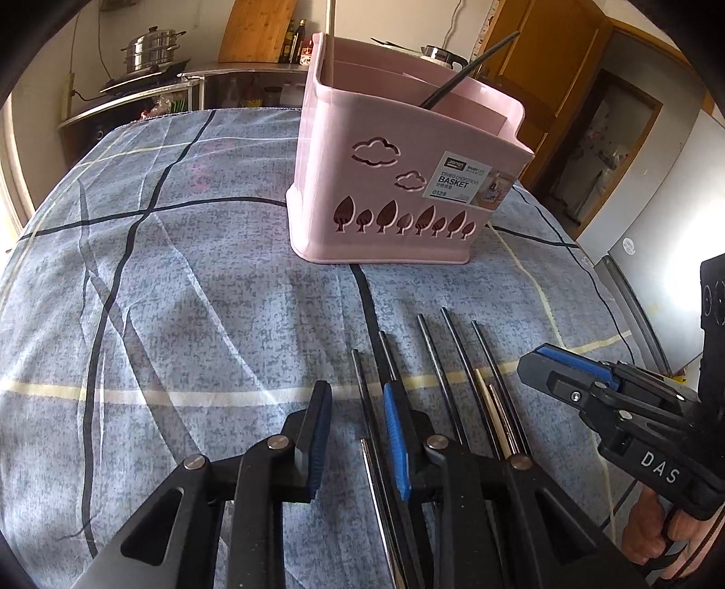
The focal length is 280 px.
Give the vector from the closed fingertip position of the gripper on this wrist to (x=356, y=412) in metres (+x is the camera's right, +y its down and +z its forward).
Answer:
(-0.001, 0.011, -0.003)

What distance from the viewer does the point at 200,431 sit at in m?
0.102

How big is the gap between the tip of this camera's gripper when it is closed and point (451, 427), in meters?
0.055

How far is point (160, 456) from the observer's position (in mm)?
89

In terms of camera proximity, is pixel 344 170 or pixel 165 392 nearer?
pixel 165 392

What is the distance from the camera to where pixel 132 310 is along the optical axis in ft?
0.397

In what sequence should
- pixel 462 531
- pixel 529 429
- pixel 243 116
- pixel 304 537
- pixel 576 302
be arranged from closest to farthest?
pixel 462 531 < pixel 304 537 < pixel 529 429 < pixel 576 302 < pixel 243 116

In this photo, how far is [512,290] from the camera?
212 mm

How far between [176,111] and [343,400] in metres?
1.263

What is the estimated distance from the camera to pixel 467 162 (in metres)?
0.137

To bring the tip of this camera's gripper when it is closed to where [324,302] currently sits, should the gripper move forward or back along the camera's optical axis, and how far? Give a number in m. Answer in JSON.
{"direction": "forward", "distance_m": 0.028}

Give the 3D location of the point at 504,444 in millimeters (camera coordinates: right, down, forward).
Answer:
(83, 73, 133)

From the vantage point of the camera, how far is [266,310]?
0.477ft

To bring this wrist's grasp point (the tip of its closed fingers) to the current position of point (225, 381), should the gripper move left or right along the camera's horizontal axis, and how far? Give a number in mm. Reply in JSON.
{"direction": "left", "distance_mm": 63}

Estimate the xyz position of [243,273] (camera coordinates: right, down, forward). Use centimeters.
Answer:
(-6.9, -2.6, 15.4)

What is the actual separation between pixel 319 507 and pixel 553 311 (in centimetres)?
24.4

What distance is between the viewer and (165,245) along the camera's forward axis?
0.151 meters

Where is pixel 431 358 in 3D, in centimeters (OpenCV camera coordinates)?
(4.1, 2.3, 15.4)

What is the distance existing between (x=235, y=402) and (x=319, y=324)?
6.1cm

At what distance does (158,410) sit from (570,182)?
3929mm

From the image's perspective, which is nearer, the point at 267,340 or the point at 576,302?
the point at 267,340

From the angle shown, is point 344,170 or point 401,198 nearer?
point 344,170

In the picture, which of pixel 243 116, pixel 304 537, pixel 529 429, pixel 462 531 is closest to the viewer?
pixel 462 531

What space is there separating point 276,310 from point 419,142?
0.119 metres

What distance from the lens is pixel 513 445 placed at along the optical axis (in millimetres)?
133

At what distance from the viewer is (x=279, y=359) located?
13.2 centimetres

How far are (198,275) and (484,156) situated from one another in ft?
0.605
